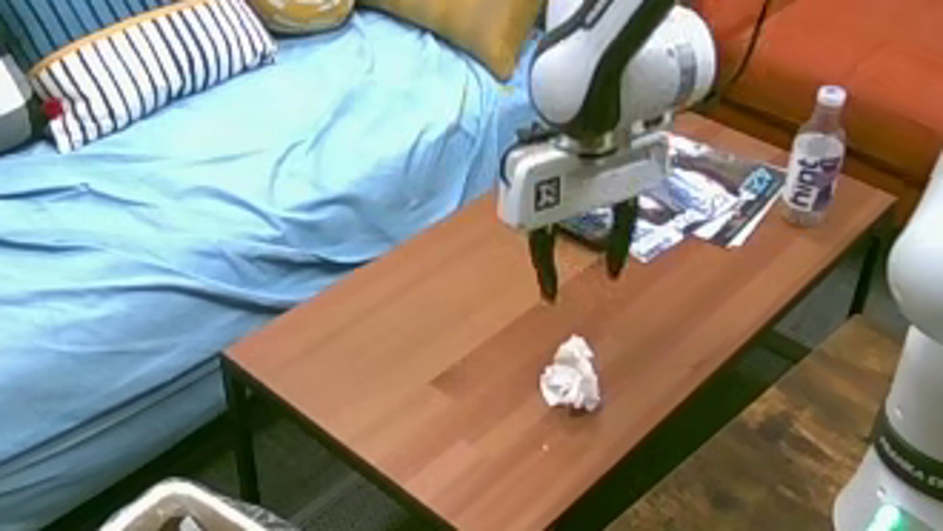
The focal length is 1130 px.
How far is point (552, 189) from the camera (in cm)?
111.8
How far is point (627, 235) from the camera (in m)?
1.208
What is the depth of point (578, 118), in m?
0.953
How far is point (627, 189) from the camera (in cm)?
117.3
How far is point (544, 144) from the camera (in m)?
1.110
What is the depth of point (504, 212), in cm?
112.0
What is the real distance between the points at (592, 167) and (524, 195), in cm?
8.7
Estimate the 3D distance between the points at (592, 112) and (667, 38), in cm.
10.4
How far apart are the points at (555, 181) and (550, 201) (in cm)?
2.1
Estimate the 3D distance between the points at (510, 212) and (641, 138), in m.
0.157
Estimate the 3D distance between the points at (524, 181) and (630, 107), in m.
0.162
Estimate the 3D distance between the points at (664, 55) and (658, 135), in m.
0.191
